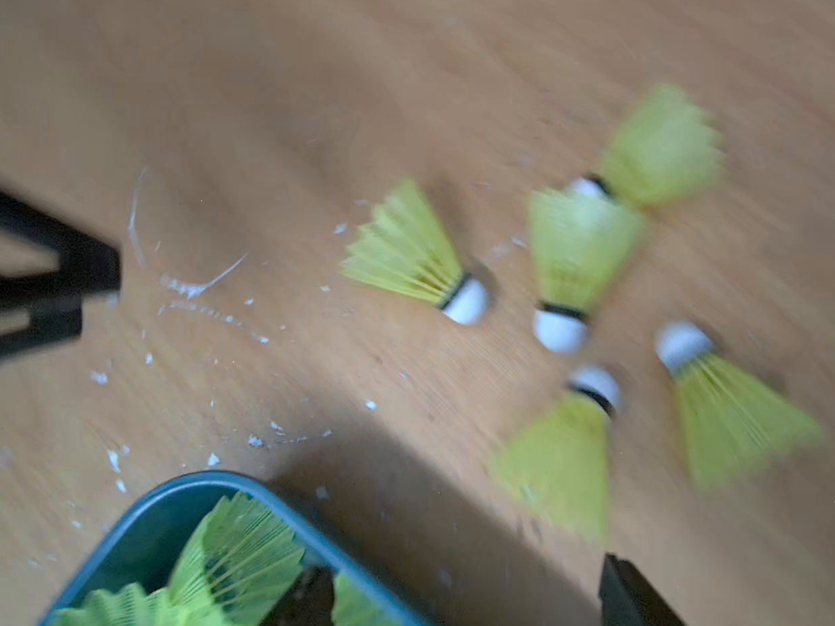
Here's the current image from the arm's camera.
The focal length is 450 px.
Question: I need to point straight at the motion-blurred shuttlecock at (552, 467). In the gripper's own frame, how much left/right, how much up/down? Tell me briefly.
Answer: It's 2.1 inches right and 3.1 inches down.

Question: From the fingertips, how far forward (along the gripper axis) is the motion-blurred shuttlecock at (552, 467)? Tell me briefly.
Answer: 4.8 inches more.

